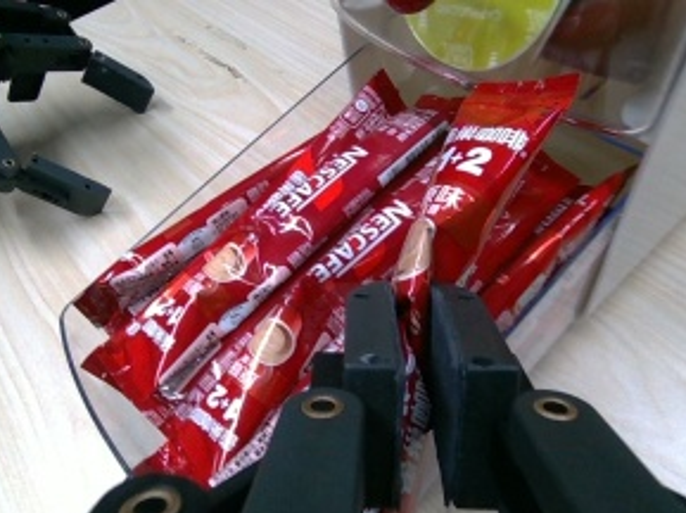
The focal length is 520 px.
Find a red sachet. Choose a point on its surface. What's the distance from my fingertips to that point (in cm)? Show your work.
Where the fingertips would meet: at (398, 314), depth ≈ 11.2 cm
Red sachet: at (119, 293), depth ≈ 17.3 cm
Ahead = object depth − fingertip depth = 17.3 − 11.2 = 6.1 cm
Right of the fingertips ≈ -8.9 cm
Down from the fingertips ≈ -0.4 cm
Distance = √(ahead² + right² + down²) = √(6.1² + (-8.9)² + (-0.4)²) = 10.8 cm
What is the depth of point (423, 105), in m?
0.20
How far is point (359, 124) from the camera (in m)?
0.20
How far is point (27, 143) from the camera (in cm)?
35.0
